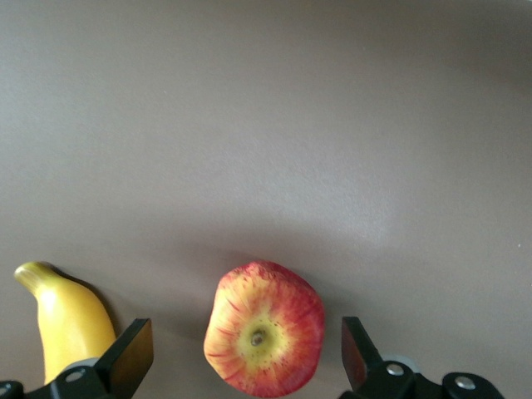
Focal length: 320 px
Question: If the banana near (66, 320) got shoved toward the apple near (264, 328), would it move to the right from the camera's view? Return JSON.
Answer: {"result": "yes"}

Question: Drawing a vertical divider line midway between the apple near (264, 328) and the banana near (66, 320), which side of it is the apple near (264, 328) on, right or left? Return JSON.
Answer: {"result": "right"}

